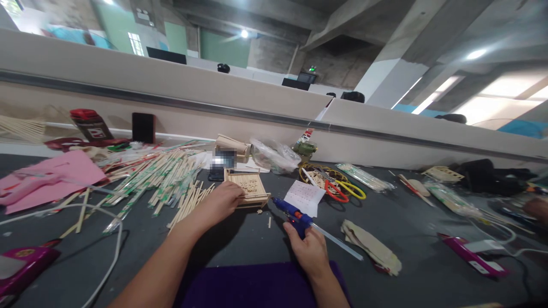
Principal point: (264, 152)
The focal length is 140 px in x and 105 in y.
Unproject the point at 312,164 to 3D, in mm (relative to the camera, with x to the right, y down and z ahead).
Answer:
(222, 75, 629)

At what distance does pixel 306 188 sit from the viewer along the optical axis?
46.0 cm

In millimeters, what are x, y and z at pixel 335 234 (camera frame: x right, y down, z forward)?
(193, 295, 366)

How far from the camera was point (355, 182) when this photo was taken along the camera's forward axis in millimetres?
630

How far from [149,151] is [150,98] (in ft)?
0.87

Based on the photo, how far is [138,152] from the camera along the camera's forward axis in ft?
1.74

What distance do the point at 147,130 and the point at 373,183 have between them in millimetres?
1039

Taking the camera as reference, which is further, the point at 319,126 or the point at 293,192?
the point at 319,126

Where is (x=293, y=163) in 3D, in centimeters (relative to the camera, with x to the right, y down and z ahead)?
(11.7, 5.6, 54.1)

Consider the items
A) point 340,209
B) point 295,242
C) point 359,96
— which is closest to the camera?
point 295,242

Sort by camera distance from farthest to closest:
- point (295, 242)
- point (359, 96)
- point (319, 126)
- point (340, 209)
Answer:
point (359, 96) → point (319, 126) → point (340, 209) → point (295, 242)

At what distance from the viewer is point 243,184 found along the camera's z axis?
16.29 inches

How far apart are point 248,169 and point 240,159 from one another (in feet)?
0.25

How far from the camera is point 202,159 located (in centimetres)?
56.2

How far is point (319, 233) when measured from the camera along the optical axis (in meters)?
0.26

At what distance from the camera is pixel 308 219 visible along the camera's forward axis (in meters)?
0.25

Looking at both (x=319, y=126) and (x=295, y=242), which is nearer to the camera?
(x=295, y=242)

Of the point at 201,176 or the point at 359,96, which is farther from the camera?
the point at 359,96

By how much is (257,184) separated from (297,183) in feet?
0.47

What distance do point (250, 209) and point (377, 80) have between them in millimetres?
2605

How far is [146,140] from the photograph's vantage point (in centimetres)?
57.2

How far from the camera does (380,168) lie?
2.858 ft

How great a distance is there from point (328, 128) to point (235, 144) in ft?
1.31
